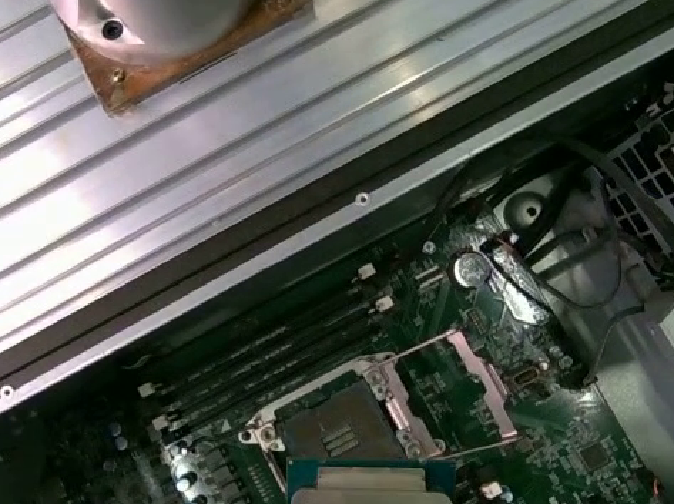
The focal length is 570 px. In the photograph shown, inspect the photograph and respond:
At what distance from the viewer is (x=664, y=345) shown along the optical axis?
256mm

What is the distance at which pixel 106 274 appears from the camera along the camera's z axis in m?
0.36

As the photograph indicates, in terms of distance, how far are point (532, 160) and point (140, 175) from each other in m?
0.25

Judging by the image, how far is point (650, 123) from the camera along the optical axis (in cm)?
28.3

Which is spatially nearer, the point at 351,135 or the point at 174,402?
the point at 174,402

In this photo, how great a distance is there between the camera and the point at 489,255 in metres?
0.34

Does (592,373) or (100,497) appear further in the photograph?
(100,497)

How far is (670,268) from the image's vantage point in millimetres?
276

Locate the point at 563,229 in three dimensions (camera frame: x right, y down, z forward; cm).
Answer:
(13.8, -1.3, 35.8)

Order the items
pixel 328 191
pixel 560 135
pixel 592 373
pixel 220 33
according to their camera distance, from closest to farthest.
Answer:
pixel 328 191, pixel 560 135, pixel 592 373, pixel 220 33

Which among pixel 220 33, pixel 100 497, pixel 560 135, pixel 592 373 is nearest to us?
pixel 560 135

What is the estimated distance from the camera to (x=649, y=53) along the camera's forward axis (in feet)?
0.65

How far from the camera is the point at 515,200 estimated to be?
360 mm

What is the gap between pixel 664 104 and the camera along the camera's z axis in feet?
0.93

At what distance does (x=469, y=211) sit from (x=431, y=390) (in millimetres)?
106

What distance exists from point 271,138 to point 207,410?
178 mm

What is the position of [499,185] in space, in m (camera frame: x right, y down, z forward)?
(0.100, -0.041, 0.360)

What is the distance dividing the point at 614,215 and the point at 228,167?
0.24m

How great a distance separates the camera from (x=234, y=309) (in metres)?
0.33

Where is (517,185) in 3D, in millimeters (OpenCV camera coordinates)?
(111, -41, 360)

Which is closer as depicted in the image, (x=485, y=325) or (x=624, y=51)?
(x=624, y=51)

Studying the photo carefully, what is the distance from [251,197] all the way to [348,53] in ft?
0.38

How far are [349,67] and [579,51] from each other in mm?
207
